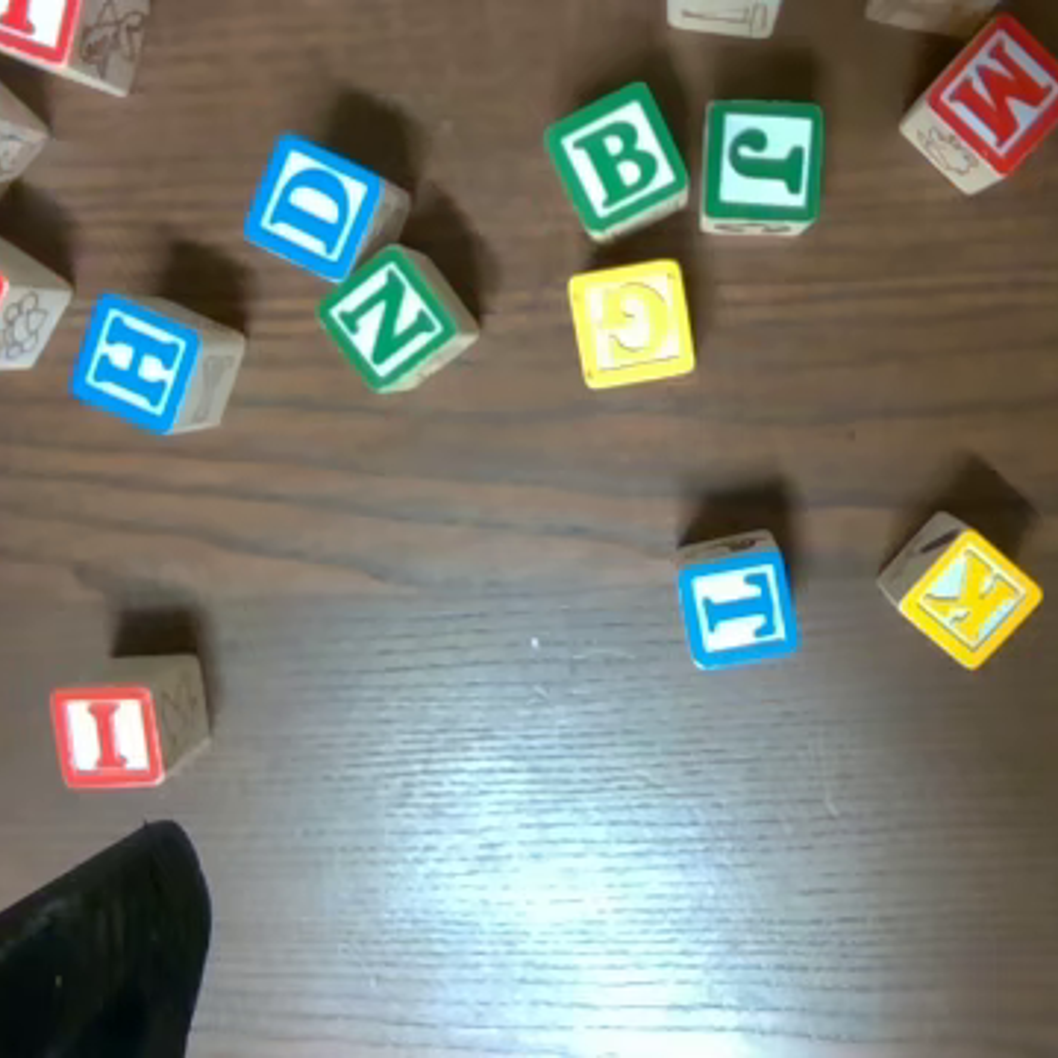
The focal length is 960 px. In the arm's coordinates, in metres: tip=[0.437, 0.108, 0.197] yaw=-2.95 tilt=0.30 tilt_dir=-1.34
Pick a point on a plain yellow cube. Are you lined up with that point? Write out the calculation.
Plain yellow cube: pixel (624, 298)
Going straight down, the gripper lands at: (669, 558)
Offset right in the image ≈ -0.012 m
Offset up in the image ≈ 0.075 m
Image right, in the arm's axes = (cos(yaw), sin(yaw)) = (cos(-2.95), sin(-2.95)) = (-0.982, -0.190)
Image up, in the arm's axes = (-sin(yaw), cos(yaw)) = (0.190, -0.982)
Move = offset right * image right + offset up * image up = -0.012 * (-0.982, -0.190) + 0.075 * (0.190, -0.982) = (0.026, -0.071) m
New position = tip + move = (0.437, 0.108) + (0.026, -0.071) = (0.463, 0.037) m
Length of the move = sqrt(0.026^2 + (-0.071)^2) = 0.076 m
Lined up (within 0.02 m)? 0.076 >= 0.02, so no
